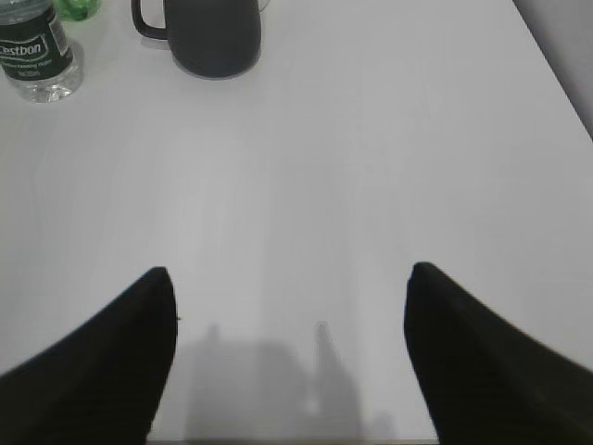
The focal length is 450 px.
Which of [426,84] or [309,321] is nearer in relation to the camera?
[309,321]

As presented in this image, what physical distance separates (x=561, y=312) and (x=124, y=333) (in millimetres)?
307

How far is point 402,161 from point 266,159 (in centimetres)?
11.3

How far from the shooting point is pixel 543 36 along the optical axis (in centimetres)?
50.9

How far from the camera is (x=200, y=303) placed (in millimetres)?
296

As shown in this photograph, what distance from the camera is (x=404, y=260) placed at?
32.3 centimetres

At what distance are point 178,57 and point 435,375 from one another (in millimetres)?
397

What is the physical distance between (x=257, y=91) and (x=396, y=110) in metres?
0.129

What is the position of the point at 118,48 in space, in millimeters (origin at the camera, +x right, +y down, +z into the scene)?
(-177, -154, 451)

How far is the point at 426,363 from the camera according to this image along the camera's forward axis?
0.353 ft

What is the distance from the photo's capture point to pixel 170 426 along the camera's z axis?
0.834 feet

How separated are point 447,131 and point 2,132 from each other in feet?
1.227

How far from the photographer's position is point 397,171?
0.371m

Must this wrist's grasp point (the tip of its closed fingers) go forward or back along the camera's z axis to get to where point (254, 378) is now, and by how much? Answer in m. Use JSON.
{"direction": "forward", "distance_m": 0.150}

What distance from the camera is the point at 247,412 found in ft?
0.854

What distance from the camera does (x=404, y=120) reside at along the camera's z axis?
1.334ft

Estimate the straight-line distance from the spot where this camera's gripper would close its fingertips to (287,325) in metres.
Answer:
0.177

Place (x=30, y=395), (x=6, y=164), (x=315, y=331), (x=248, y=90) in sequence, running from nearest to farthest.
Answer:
(x=30, y=395), (x=315, y=331), (x=6, y=164), (x=248, y=90)

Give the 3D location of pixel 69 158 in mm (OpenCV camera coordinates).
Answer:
(-181, -38, 362)

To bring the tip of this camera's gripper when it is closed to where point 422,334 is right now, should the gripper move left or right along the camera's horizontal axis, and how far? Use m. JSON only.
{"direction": "right", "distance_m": 0.031}

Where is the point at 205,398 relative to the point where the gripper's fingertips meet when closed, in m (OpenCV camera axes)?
(-0.053, 0.085, 0.142)

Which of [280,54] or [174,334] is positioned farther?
[280,54]

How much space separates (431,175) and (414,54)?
0.160 m

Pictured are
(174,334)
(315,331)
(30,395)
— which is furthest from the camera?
(315,331)

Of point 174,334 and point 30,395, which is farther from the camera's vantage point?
point 174,334

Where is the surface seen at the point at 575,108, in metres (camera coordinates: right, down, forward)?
(0.274, -0.096, 0.454)

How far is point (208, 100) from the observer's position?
41.1cm
